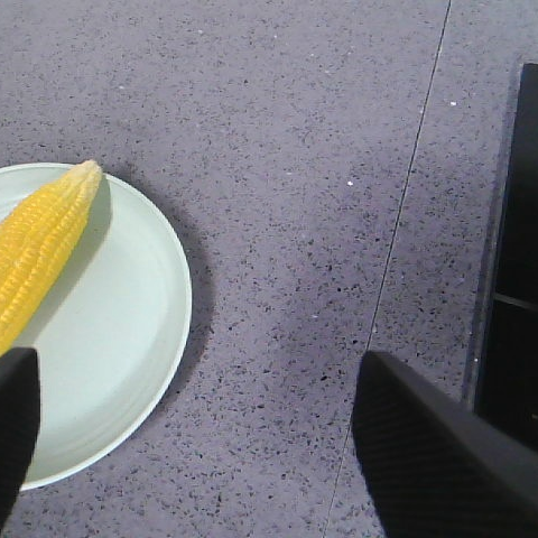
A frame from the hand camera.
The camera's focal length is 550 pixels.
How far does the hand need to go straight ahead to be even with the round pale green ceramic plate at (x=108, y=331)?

0.190 meters

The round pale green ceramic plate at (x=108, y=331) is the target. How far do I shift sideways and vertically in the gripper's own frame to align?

Left: 0.053 meters and down: 0.093 meters

